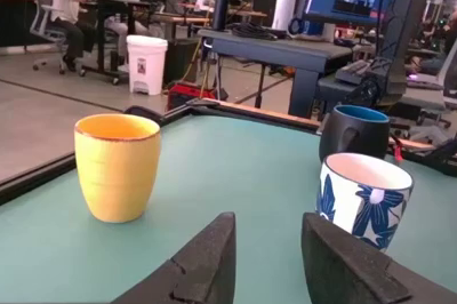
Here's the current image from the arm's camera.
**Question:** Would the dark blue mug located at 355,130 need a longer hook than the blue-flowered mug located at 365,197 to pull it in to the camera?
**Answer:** Yes.

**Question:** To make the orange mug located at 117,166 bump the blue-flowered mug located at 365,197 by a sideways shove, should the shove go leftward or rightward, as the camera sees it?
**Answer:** Rightward.

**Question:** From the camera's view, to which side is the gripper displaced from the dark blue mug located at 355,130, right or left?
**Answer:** Left.

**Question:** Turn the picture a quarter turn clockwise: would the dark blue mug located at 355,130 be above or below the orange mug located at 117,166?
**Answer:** Below.

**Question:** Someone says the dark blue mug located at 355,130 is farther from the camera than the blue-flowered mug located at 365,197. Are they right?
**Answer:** Yes.

